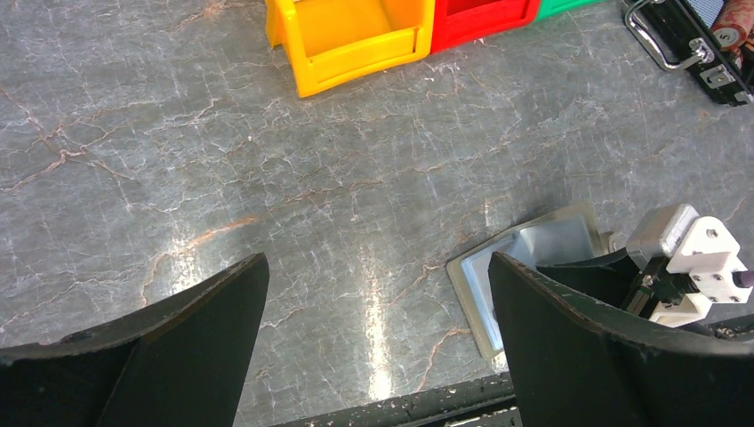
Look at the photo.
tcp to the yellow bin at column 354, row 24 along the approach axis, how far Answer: About 25.7 centimetres, forward only.
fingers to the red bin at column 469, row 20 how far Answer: 26.7 centimetres, roughly.
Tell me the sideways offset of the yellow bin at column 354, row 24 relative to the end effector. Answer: Approximately 2.2 centimetres left.
